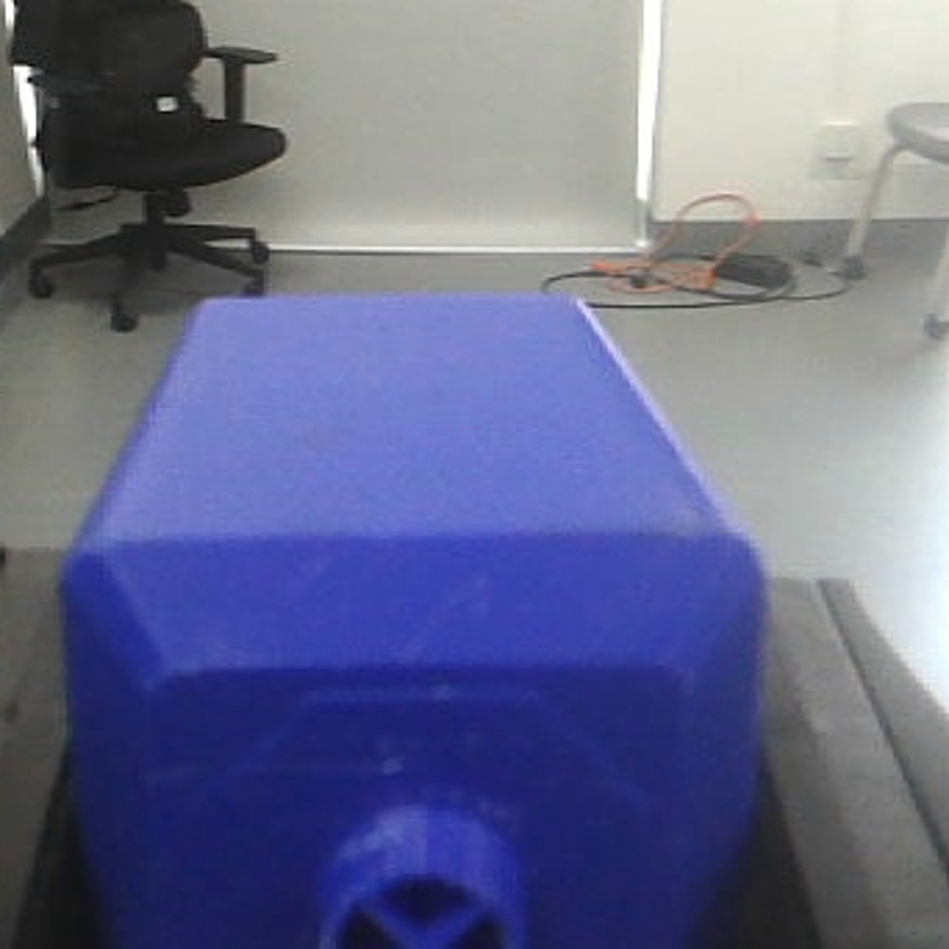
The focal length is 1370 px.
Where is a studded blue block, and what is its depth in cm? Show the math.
Pixel: (406, 481)
Opposite edges: (67, 692), (758, 692)
Span in pixels = 758 - 67 = 691 px
Physical span ≈ 4.1 cm
Depth = focal length * physical span / span in pixels = 1370 * 4.1 / 691 = 8.1 cm
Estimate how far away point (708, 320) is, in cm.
328.2
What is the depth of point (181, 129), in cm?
323.4
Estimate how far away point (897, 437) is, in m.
2.665
